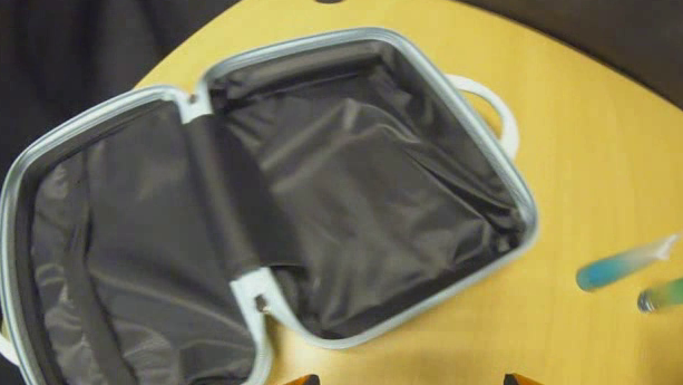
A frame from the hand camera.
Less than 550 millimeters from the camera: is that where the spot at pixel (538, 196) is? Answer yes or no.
Yes.

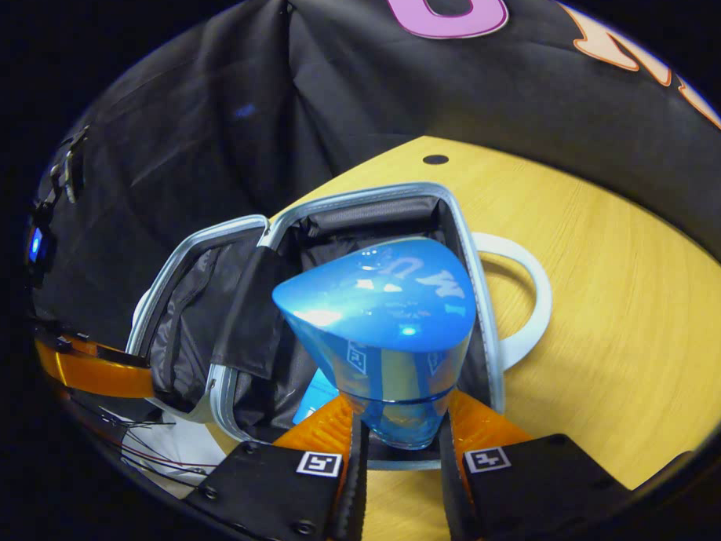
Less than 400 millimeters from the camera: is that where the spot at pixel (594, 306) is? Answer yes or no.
Yes.

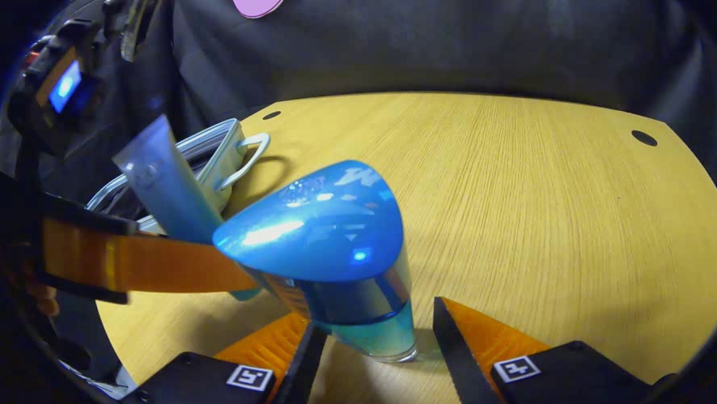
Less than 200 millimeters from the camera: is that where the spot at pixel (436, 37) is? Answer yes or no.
No.

